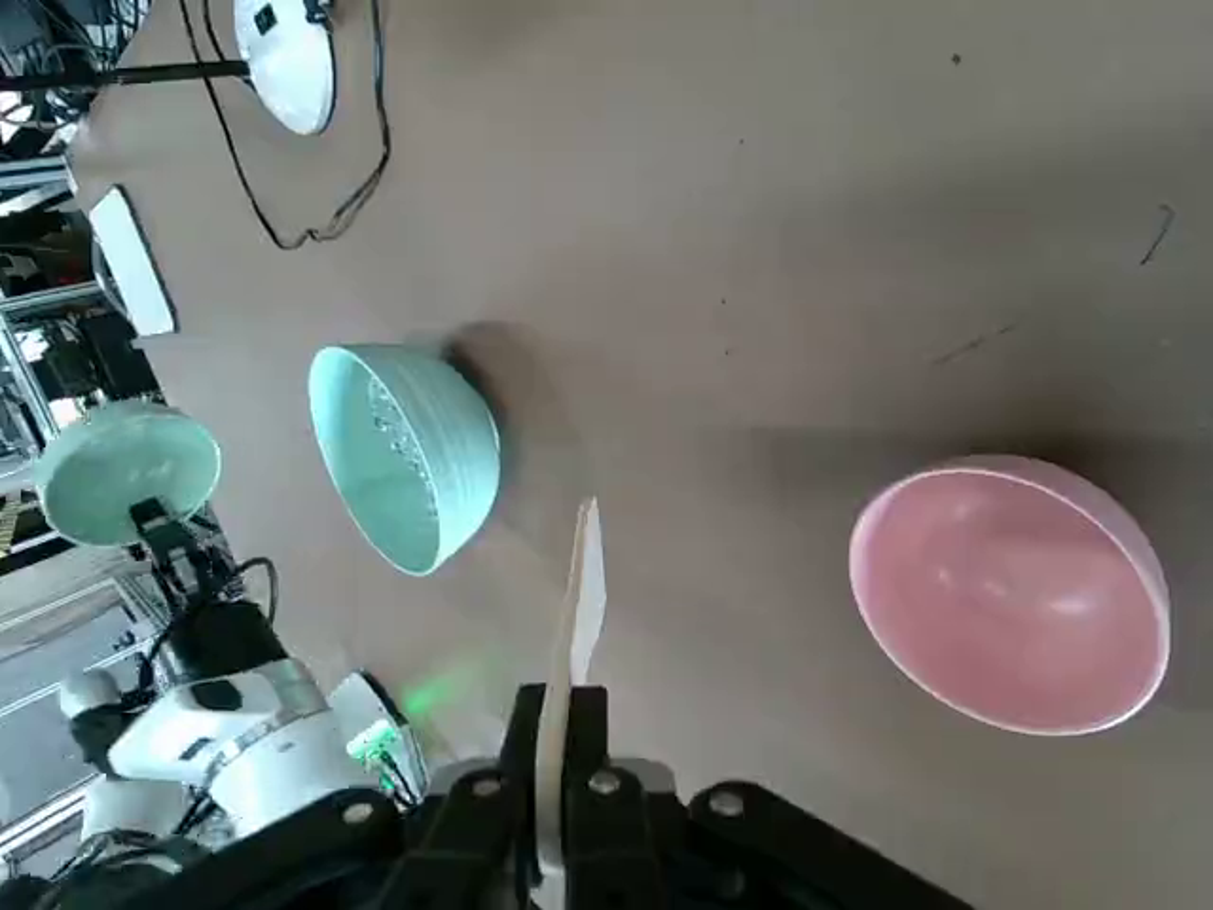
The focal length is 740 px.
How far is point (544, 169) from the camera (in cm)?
46.3
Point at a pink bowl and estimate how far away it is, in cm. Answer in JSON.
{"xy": [1009, 582], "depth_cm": 32.8}
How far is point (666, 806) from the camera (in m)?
0.110
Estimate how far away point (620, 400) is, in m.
0.493
